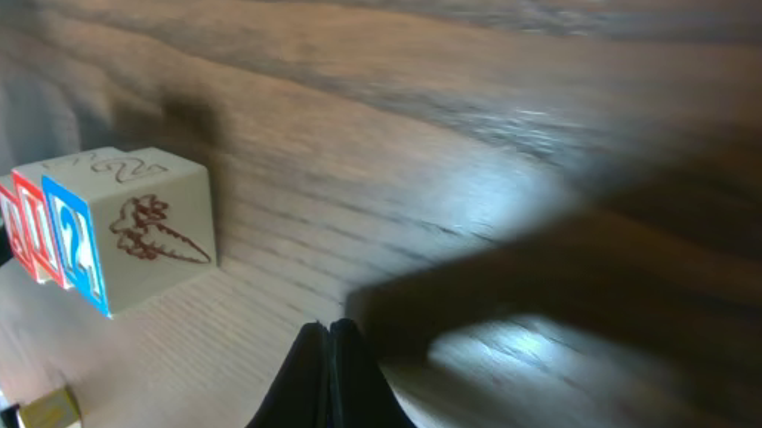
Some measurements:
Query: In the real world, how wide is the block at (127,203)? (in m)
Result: 0.04m
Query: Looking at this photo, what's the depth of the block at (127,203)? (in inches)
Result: 4in
